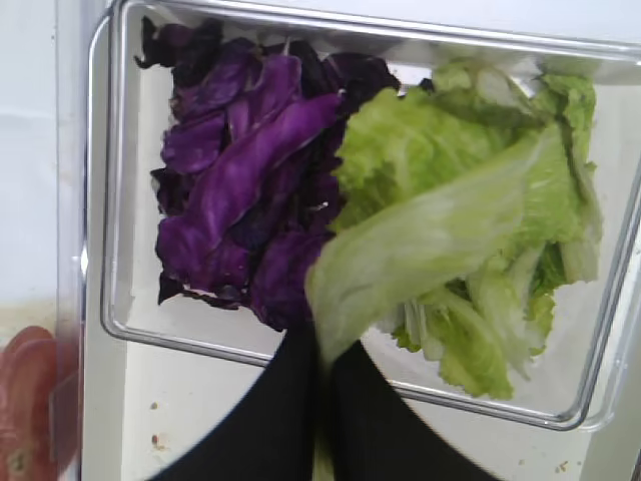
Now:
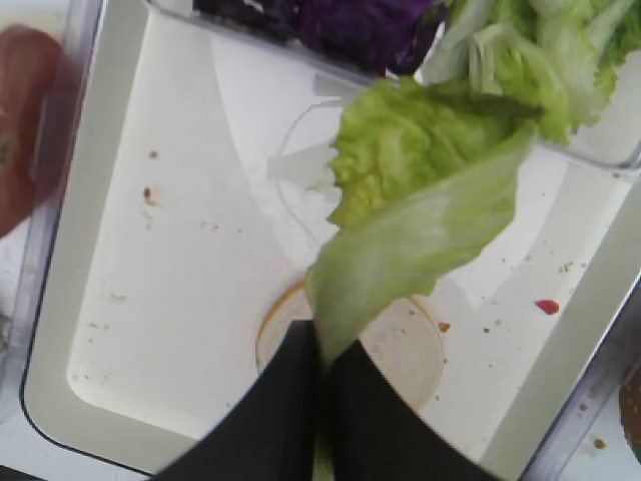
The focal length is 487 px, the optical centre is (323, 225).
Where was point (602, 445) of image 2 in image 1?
out of view
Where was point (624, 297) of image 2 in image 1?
out of view
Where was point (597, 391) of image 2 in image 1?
out of view
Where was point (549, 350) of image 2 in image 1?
out of view
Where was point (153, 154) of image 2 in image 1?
[154, 406]
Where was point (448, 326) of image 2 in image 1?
out of view
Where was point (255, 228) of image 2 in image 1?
hidden
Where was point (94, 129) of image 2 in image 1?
[98, 402]
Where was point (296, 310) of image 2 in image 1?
out of view
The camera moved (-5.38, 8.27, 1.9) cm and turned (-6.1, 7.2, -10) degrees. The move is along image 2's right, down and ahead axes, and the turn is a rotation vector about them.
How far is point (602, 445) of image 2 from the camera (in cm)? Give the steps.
Match in image 1: out of view, so can't triangulate
Depth ≈ 26.6 cm
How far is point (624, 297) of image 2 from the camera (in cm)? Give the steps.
Match in image 1: out of view, so can't triangulate
Depth ≈ 22.3 cm
